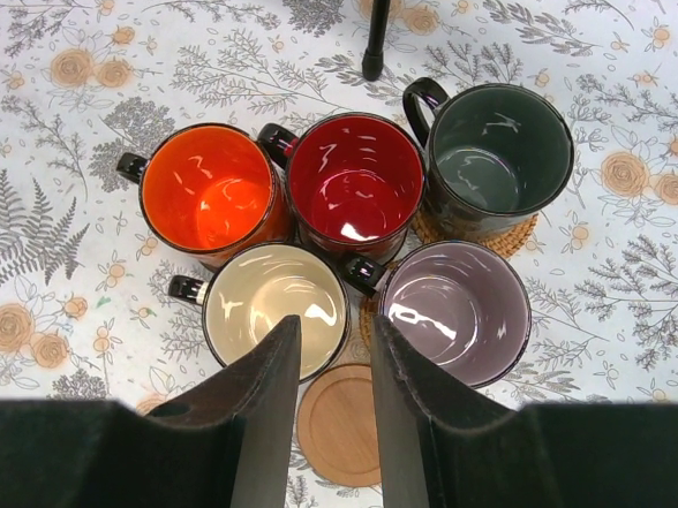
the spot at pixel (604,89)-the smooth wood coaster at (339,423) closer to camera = The smooth wood coaster at (339,423)
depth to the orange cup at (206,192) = 36.4 centimeters
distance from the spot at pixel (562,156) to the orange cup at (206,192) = 25.9 centimeters
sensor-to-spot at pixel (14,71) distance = 41.7 centimeters
